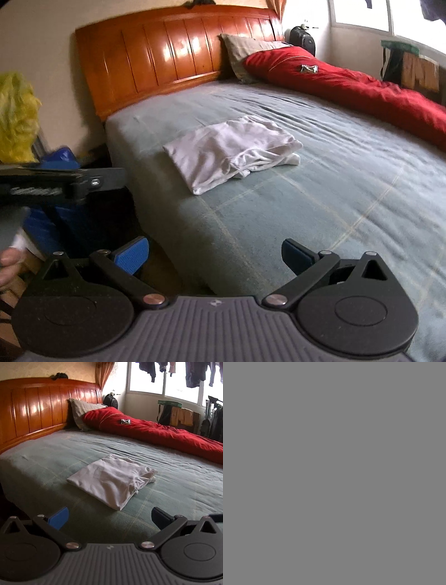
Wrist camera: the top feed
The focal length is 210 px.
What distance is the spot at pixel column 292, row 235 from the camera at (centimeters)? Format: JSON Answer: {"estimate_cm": 25.1}
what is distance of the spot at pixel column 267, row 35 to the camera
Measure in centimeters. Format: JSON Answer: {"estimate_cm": 119.2}
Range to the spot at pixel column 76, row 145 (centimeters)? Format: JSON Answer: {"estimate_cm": 97.7}
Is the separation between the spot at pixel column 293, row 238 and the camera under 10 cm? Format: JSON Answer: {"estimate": false}
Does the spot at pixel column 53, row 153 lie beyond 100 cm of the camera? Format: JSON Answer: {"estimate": false}
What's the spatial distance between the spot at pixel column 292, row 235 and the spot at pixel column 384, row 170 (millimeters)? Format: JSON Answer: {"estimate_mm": 283}
